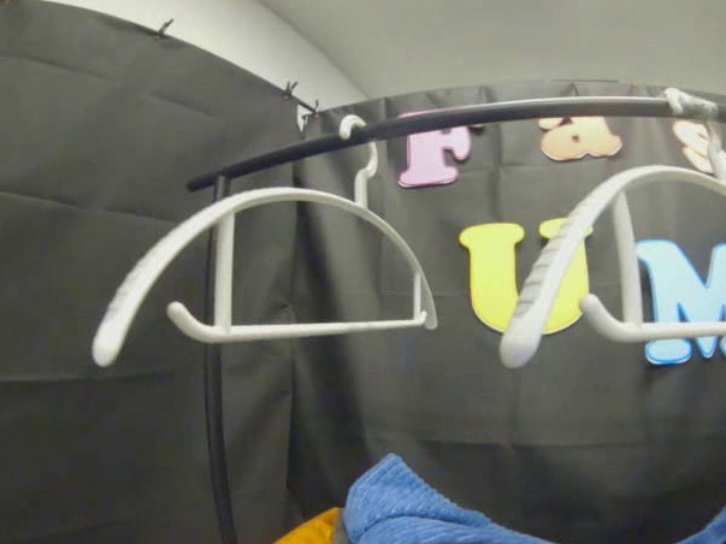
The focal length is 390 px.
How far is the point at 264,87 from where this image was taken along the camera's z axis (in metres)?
1.28

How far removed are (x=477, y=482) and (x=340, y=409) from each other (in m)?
0.36

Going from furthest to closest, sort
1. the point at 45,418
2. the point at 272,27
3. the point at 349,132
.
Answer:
the point at 272,27, the point at 45,418, the point at 349,132

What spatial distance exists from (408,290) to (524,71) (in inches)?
100.78

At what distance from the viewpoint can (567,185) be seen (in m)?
0.86

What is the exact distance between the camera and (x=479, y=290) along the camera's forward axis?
823 mm

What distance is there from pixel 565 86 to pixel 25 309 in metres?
1.50

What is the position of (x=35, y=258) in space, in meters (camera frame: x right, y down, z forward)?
(-0.638, -0.056, 0.553)

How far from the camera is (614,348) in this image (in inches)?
24.18

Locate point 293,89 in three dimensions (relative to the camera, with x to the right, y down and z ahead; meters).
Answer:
(-0.280, -0.881, 1.439)

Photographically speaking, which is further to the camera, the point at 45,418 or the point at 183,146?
the point at 183,146

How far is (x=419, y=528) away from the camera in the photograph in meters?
0.09

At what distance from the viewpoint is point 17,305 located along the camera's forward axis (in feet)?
1.65

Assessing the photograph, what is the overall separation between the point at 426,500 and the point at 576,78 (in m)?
1.30

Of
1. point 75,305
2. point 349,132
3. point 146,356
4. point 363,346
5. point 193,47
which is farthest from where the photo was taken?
point 193,47

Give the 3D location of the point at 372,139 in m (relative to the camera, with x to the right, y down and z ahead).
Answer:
(0.009, -0.127, 0.305)

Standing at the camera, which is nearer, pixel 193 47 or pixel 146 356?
pixel 146 356

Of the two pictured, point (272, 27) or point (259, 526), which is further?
point (272, 27)

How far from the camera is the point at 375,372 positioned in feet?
2.69

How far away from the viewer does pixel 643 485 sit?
468mm

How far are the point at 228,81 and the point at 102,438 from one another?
1263 millimetres

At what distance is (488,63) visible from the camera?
7.805 feet

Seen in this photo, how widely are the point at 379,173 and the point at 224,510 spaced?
3.432 feet
